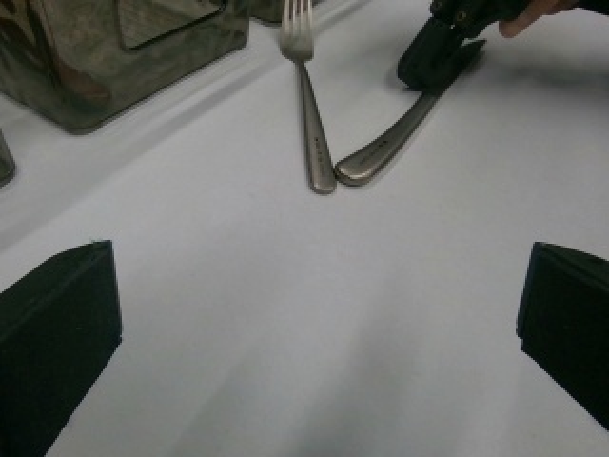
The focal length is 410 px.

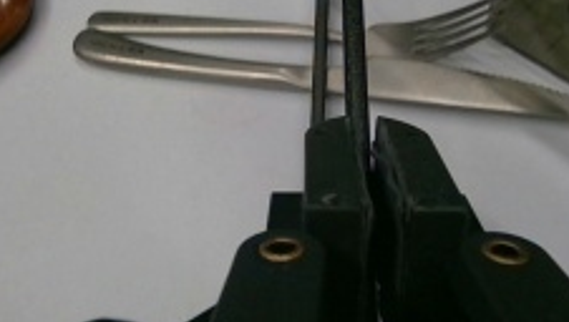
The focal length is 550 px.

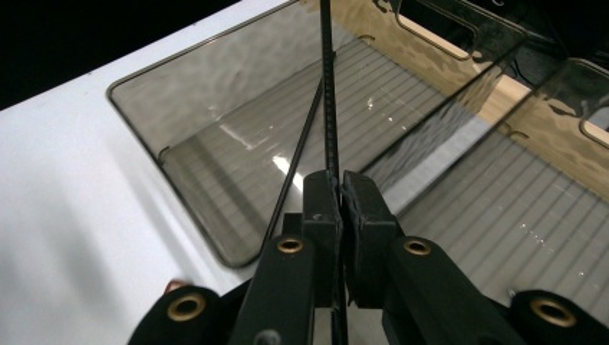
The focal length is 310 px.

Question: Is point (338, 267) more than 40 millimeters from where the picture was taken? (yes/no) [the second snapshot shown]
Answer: yes

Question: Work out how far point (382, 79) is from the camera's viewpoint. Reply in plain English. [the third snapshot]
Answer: About 307 millimeters.

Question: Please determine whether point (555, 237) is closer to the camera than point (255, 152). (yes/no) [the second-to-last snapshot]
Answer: yes

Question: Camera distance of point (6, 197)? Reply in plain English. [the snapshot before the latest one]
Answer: Approximately 223 millimeters.

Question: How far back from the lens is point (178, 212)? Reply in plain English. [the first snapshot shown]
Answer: Approximately 180 millimeters.

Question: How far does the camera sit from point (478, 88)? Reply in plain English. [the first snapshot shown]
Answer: About 304 millimeters.

